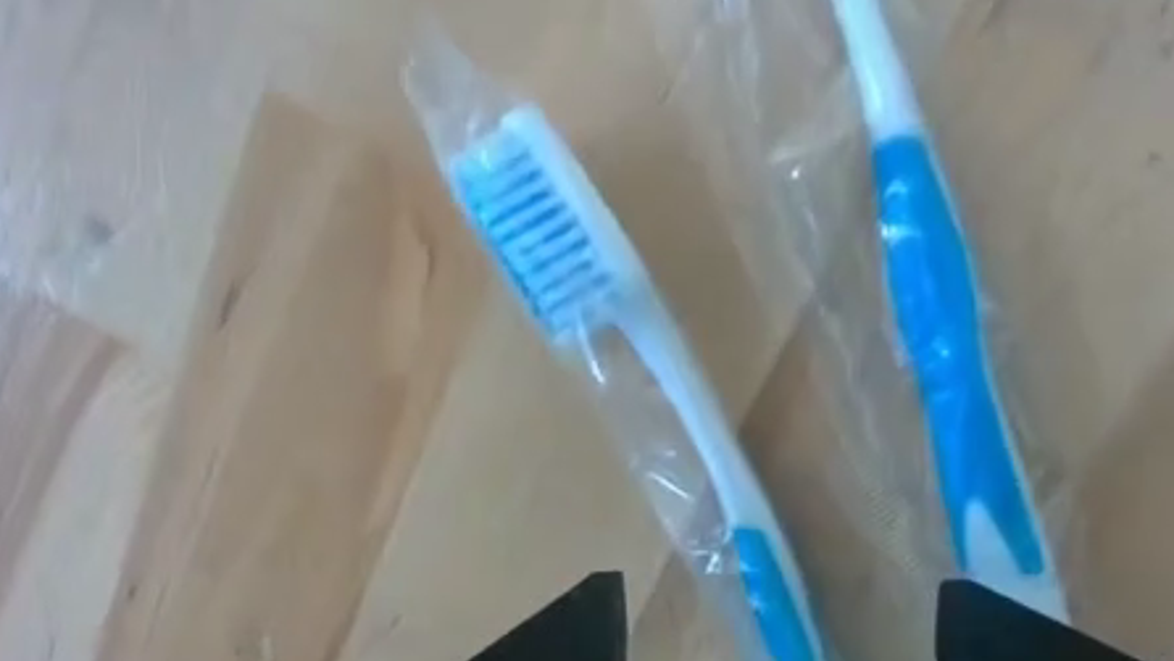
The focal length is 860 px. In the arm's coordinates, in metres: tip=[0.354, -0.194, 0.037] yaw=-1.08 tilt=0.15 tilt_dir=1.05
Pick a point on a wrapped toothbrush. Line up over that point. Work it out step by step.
Wrapped toothbrush: pixel (656, 480)
Where the gripper would land: (783, 564)
Offset right in the image ≈ -0.019 m
Offset up in the image ≈ 0.011 m
Image right, in the arm's axes = (cos(yaw), sin(yaw)) = (cos(-1.08), sin(-1.08)) = (0.471, -0.882)
Image up, in the arm's axes = (-sin(yaw), cos(yaw)) = (0.882, 0.471)
Move = offset right × image right + offset up × image up = -0.019 × (0.471, -0.882) + 0.011 × (0.882, 0.471) = (0.001, 0.022) m
New position = tip + move = (0.354, -0.194) + (0.001, 0.022) = (0.355, -0.172) m
Length of the move = √(0.001² + 0.022²) = 0.022 m
Lined up already (within 0.02 m)? 0.022 ≥ 0.02, so no
